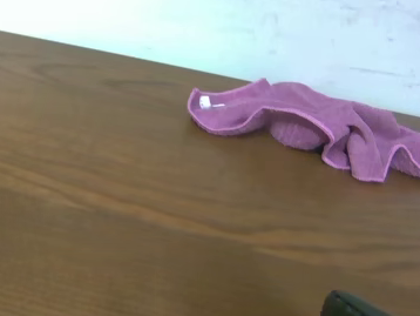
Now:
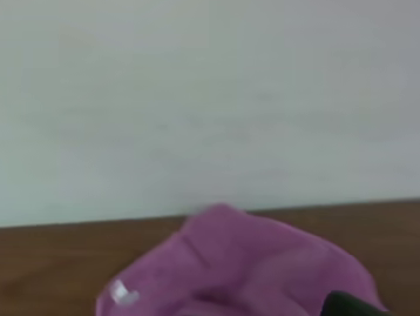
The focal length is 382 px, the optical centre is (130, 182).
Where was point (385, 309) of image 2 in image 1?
out of view
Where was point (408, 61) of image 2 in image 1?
out of view
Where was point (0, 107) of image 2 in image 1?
out of view
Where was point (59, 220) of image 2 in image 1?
[157, 63]
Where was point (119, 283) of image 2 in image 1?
[206, 96]
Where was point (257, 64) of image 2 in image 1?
out of view
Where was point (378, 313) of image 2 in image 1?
on the gripper
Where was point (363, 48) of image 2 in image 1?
out of view
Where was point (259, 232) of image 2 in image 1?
[334, 103]
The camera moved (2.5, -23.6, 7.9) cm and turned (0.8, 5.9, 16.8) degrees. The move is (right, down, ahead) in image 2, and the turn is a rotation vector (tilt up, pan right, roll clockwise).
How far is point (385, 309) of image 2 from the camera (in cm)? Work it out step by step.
Same point in image 1: out of view, so can't triangulate
Depth ≈ 40.7 cm
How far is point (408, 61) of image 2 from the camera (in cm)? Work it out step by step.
Same point in image 1: out of view, so can't triangulate
Depth ≈ 43.0 cm
